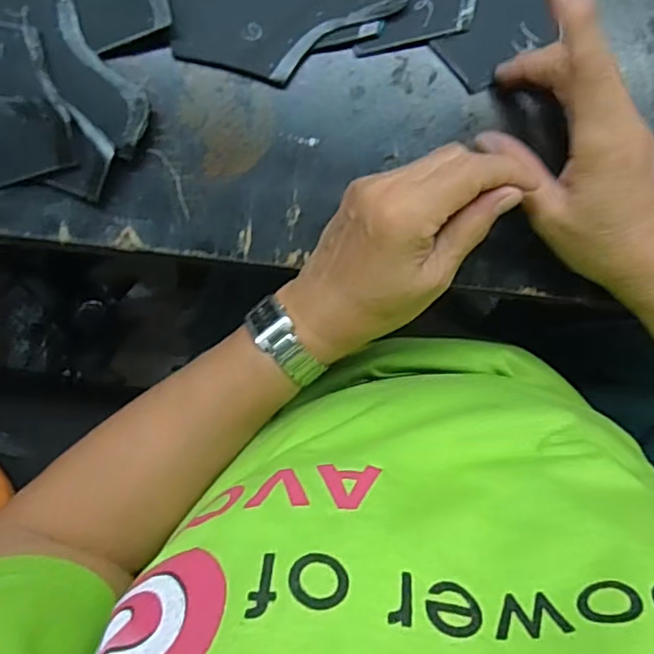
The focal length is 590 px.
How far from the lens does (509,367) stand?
0.376m

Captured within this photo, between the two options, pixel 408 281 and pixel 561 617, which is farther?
pixel 408 281

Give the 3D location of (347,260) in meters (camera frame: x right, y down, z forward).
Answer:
(0.012, -0.035, 0.300)

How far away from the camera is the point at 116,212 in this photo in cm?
34.6

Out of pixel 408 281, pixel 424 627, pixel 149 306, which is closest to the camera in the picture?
pixel 424 627

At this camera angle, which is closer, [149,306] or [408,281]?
[408,281]

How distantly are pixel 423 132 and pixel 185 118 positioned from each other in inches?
5.54

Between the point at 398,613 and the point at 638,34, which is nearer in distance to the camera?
the point at 398,613

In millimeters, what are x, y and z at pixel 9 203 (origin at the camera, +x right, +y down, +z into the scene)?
(-182, -73, 347)

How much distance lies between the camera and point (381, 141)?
34.3 cm

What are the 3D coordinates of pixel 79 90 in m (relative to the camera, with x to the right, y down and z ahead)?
(-0.139, -0.135, 0.333)

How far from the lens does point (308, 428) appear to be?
11.50 inches

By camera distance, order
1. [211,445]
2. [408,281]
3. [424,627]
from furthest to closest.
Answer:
[211,445] → [408,281] → [424,627]

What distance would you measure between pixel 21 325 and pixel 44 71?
846 millimetres

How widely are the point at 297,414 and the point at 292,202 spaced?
0.123m

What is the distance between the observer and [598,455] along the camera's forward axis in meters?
0.271

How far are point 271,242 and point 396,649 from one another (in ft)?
0.730

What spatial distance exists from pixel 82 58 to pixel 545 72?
25.9 cm

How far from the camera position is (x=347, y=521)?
0.225m

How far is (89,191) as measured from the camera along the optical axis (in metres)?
0.337

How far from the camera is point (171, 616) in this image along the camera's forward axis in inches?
8.00

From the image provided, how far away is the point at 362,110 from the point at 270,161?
6.3 centimetres

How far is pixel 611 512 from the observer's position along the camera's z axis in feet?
0.772
